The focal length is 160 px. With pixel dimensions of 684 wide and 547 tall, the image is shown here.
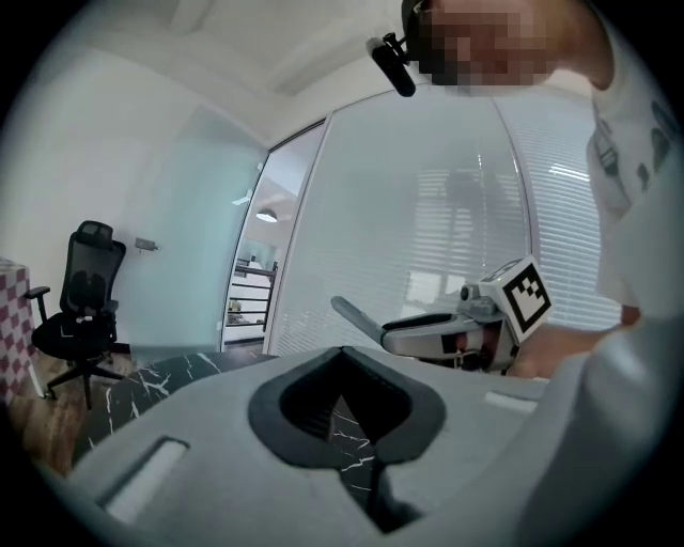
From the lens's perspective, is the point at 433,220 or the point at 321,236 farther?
the point at 321,236

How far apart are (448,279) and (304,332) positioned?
681 mm

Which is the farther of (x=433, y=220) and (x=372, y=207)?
(x=372, y=207)

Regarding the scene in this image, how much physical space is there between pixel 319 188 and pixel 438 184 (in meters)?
0.644

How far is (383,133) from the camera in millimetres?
707

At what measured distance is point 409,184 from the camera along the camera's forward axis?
23.68 inches

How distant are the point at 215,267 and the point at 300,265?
1104 mm

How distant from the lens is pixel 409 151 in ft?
2.020

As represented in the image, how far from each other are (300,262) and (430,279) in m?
0.636

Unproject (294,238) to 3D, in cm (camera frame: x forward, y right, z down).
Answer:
(91.8, -28.0, -19.5)

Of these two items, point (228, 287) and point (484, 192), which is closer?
point (484, 192)

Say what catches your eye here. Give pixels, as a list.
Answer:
- office chair (79, 311)

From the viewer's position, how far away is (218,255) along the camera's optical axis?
1.336 meters

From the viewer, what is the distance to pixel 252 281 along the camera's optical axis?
1.941m

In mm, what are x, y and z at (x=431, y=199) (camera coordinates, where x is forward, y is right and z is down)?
(549, 346, -283)

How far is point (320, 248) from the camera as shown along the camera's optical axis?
80.3 cm

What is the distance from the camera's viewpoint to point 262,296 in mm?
2086

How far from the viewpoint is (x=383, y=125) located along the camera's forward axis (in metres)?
0.713
